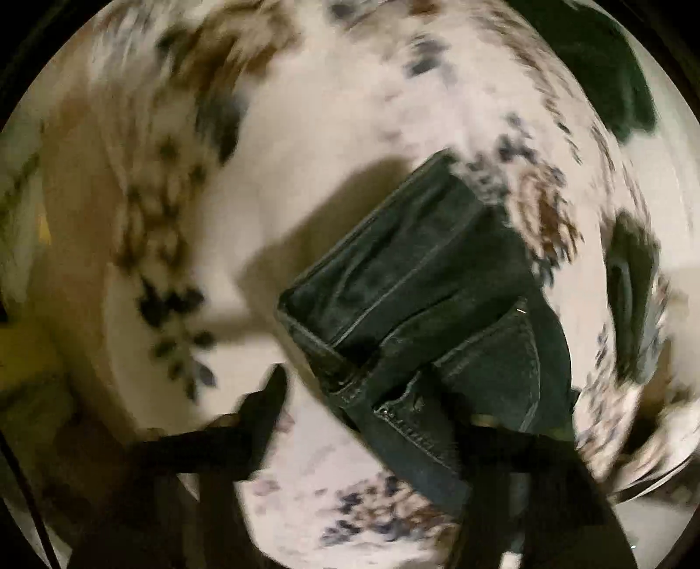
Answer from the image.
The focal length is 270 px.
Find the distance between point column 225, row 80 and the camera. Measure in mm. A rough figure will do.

152 millimeters

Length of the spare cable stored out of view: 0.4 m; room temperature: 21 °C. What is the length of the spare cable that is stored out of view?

The spare cable is 0.4 m long.

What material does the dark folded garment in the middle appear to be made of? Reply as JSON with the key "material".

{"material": "denim"}

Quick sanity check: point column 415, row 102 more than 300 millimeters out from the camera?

no

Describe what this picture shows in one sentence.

A wide-angle view past a gripper's dark fingers shows a folded pair of dark jeans on a pale floral-patterned fabric, with other dark items off to the right.

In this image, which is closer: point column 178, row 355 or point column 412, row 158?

point column 178, row 355

